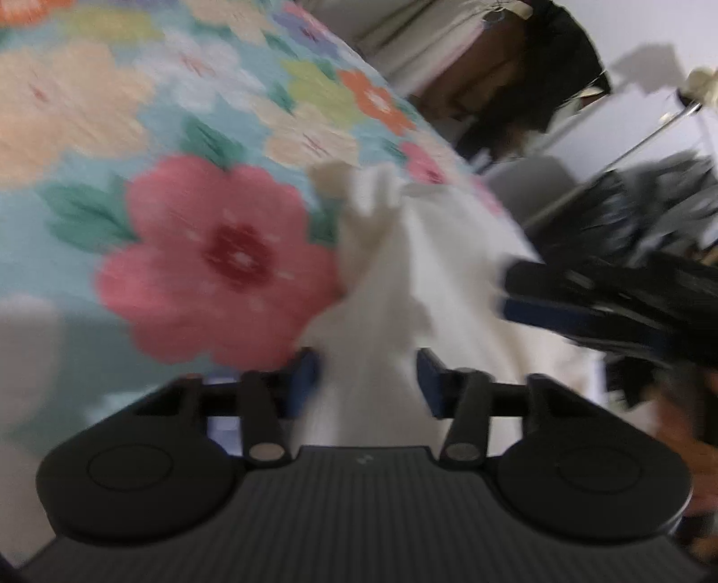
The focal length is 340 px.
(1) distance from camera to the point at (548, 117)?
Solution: 81.2 centimetres
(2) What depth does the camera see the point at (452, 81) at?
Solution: 84.4 centimetres
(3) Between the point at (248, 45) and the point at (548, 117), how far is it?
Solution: 87.6 centimetres
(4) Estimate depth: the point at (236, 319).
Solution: 16.7 centimetres
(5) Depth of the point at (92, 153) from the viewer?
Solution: 13.7 centimetres
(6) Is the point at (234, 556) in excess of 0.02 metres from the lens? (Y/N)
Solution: Y
